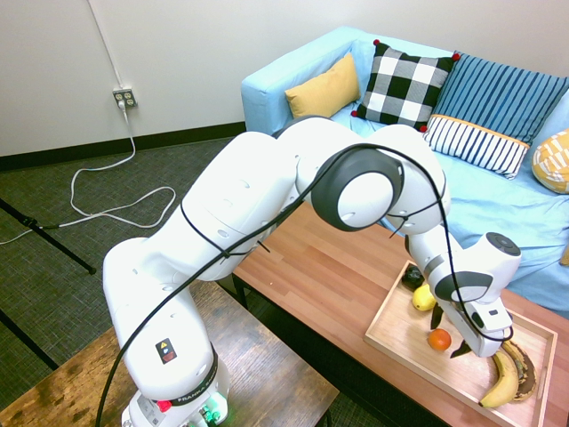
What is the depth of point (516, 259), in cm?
66.3
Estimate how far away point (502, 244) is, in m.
0.664
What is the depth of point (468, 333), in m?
0.778
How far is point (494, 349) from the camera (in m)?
0.729
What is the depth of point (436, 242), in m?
0.716
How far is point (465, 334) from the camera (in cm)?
78.7
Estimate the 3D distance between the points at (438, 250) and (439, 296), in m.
0.089
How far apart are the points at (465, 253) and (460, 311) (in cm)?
19.7
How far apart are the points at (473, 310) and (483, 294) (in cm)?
7.4
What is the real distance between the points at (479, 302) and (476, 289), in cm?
8.9
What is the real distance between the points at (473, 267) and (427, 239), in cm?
10.2
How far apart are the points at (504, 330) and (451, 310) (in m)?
0.121
